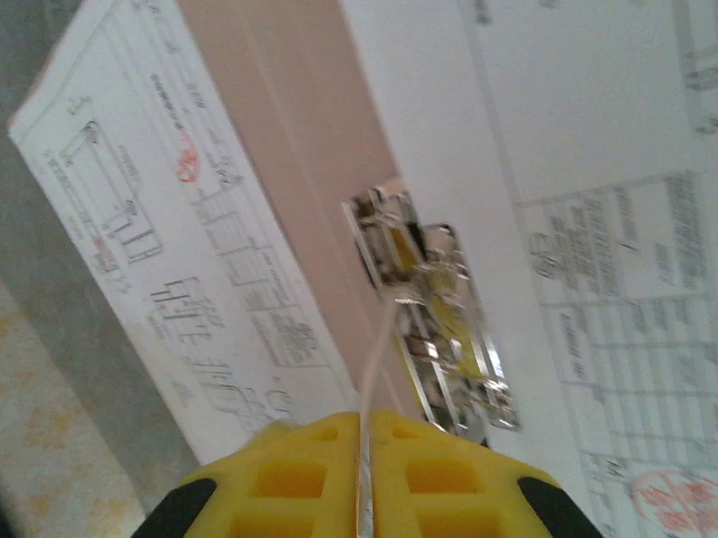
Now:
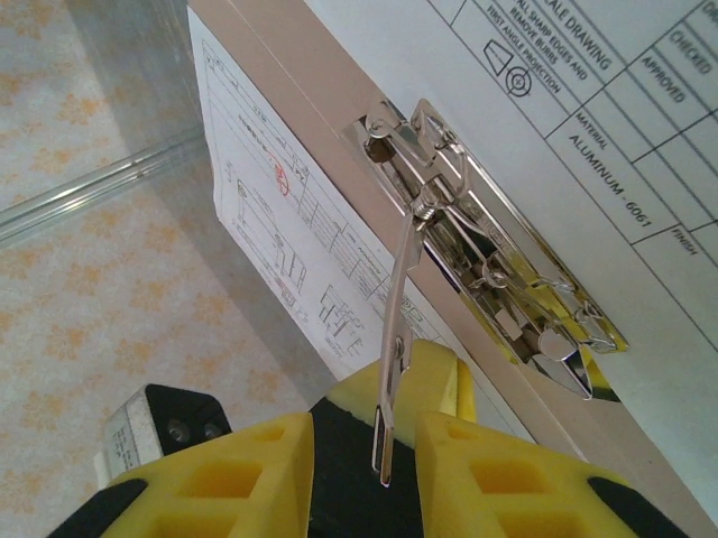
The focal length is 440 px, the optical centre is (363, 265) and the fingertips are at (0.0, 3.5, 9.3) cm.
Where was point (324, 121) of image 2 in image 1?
[299, 160]
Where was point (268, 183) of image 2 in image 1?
[159, 156]
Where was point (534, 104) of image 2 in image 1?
[547, 283]
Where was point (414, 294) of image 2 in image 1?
[320, 329]
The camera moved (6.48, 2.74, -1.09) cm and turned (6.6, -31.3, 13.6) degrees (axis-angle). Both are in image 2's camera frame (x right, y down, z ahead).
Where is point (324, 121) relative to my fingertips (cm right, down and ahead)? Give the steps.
Same point in image 1: (299, 160)
Lens distortion: small
Without the rotation = (299, 160) rotated by (-6.6, 31.3, -13.6) degrees = (528, 197)
Shift in x = 528 - 324 = 204 px
Pixels from centre = 528 - 363 = 165 px
Depth = (focal length * move right - pixels from centre * move ahead) / shift = (440 * 6.48 - 165 * (-1.09)) / 204 = (2851.2 - (-179.85)) / 204 = 3031.05 / 204 = 14.9 cm
Right of the camera = (x - centre x) * depth / focal length = (324 - 363) * 14.9 / 440 = -1.3 cm
Down from the camera = (y - centre y) * depth / focal length = (121 - 265) * 14.9 / 440 = -4.9 cm
From the fingertips = (right, down, depth) - fingertips = (-1.3, -4.9, 14.9) - (0.0, 3.5, 9.3) = (-1.3, -8.4, 5.6) cm
Between the fingers? no
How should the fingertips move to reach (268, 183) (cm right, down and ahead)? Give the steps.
Same point in image 1: (159, 156)
Lens distortion: small
Without the rotation = (159, 156) rotated by (-6.6, 31.3, -13.6) degrees = (400, 235)
Shift in x = 400 - 268 = 132 px
Pixels from centre = 400 - 363 = 37 px
Depth = (focal length * move right - pixels from centre * move ahead) / shift = (440 * 6.48 - 37 * (-1.09)) / 132 = (2851.2 - (-40.33)) / 132 = 2891.53 / 132 = 21.9 cm
Right of the camera = (x - centre x) * depth / focal length = (268 - 363) * 21.9 / 440 = -4.7 cm
Down from the camera = (y - centre y) * depth / focal length = (183 - 265) * 21.9 / 440 = -4.1 cm
From the fingertips = (right, down, depth) - fingertips = (-4.7, -4.1, 21.9) - (0.0, 3.5, 9.3) = (-4.7, -7.6, 12.6) cm
Between the fingers? no
